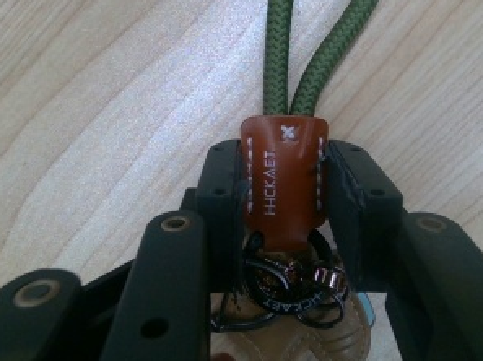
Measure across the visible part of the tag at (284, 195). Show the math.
Actual span ≈ 3.4 cm
Opposite edges: (284, 116), (284, 251)
Span in pixels = 251 - 116 = 135 px
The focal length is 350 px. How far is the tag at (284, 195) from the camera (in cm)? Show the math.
Depth = focal length · actual span / span in pixels = 350 · 3.4 / 135 = 8.8 cm
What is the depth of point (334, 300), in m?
0.091
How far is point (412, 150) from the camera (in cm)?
11.3
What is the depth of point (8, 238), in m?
0.113
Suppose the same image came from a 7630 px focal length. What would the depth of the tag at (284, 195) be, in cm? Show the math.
Depth = focal length · actual span / span in pixels = 7630 · 3.4 / 135 = 192.2 cm
